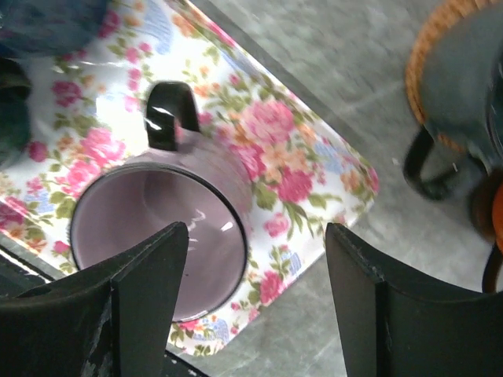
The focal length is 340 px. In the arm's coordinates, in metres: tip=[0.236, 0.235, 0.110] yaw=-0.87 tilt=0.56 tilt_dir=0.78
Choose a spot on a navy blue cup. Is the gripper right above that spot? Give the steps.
Navy blue cup: at (26, 34)
Going straight down, the gripper lands at: (269, 170)
Offset right in the picture ~ -0.107 m
Offset up in the picture ~ 0.082 m
Picture right, in the arm's axes = (cos(yaw), sin(yaw)) = (cos(-0.87), sin(-0.87)) = (0.645, -0.764)
Picture up, in the arm's axes = (-sin(yaw), cos(yaw)) = (0.764, 0.645)
Move = offset right * picture right + offset up * picture up = -0.107 * (0.645, -0.764) + 0.082 * (0.764, 0.645) = (-0.006, 0.135) m
Goal = tip + move = (0.236, 0.235) + (-0.006, 0.135) = (0.230, 0.370) m
Length of the move = sqrt((-0.006)**2 + 0.135**2) = 0.135 m
Lined up (within 0.02 m)? 0.135 >= 0.02, so no
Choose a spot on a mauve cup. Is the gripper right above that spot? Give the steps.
Mauve cup: at (139, 186)
Going straight down, the gripper lands at: (269, 170)
Offset right in the picture ~ -0.080 m
Offset up in the picture ~ -0.002 m
Picture right, in the arm's axes = (cos(yaw), sin(yaw)) = (cos(-0.87), sin(-0.87)) = (0.645, -0.764)
Picture up, in the arm's axes = (-sin(yaw), cos(yaw)) = (0.764, 0.645)
Move = offset right * picture right + offset up * picture up = -0.080 * (0.645, -0.764) + (-0.002) * (0.764, 0.645) = (-0.053, 0.060) m
Goal = tip + move = (0.236, 0.235) + (-0.053, 0.060) = (0.183, 0.295) m
Length of the move = sqrt((-0.053)**2 + 0.060**2) = 0.080 m
Lined up (within 0.02 m)? 0.080 >= 0.02, so no
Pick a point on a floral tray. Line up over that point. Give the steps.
Floral tray: at (159, 42)
Going straight down, the gripper lands at: (269, 170)
Offset right in the picture ~ -0.070 m
Offset up in the picture ~ 0.085 m
Picture right, in the arm's axes = (cos(yaw), sin(yaw)) = (cos(-0.87), sin(-0.87)) = (0.645, -0.764)
Picture up, in the arm's axes = (-sin(yaw), cos(yaw)) = (0.764, 0.645)
Move = offset right * picture right + offset up * picture up = -0.070 * (0.645, -0.764) + 0.085 * (0.764, 0.645) = (0.020, 0.108) m
Goal = tip + move = (0.236, 0.235) + (0.020, 0.108) = (0.256, 0.343) m
Length of the move = sqrt(0.020**2 + 0.108**2) = 0.110 m
Lined up to begin with (within 0.02 m)? 0.110 >= 0.02, so no
